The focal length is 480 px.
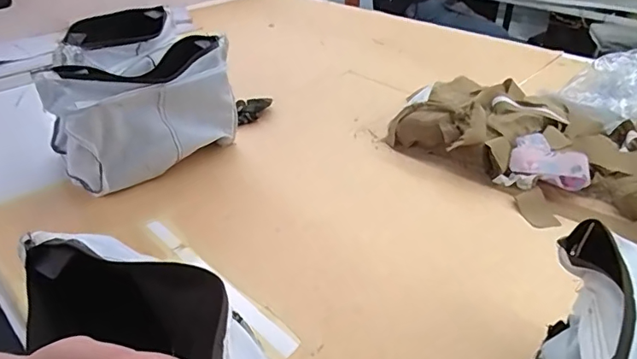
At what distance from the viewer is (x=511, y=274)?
23.11 inches

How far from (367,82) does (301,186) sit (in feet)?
1.416

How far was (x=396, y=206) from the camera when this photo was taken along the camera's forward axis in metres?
0.695

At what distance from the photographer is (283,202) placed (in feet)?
2.305

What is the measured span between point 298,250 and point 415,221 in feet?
0.563

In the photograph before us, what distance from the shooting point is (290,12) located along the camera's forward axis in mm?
1597

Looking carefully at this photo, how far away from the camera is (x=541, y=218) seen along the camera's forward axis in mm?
672

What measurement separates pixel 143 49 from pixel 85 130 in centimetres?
24.6

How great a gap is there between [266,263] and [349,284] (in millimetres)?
110

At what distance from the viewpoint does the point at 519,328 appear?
20.10 inches

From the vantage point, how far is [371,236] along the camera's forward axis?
640 mm

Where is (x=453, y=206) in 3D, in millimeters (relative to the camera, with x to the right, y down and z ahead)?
(200, 40, 711)

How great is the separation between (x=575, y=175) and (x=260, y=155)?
1.613 feet

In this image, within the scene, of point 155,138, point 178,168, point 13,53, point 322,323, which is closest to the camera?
point 322,323

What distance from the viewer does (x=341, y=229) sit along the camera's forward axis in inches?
25.64

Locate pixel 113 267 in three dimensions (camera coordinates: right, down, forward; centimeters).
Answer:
(-13.5, 5.8, 31.6)

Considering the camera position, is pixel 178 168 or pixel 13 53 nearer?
pixel 178 168

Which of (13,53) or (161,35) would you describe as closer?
(161,35)

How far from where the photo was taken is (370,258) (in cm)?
60.5

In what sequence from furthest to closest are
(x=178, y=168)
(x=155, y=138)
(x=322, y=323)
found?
(x=178, y=168) > (x=155, y=138) > (x=322, y=323)

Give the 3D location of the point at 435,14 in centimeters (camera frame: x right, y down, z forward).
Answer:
(56.5, -79.1, 230.9)

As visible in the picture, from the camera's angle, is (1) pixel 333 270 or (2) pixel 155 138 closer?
(1) pixel 333 270

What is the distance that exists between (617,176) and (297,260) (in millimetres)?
488
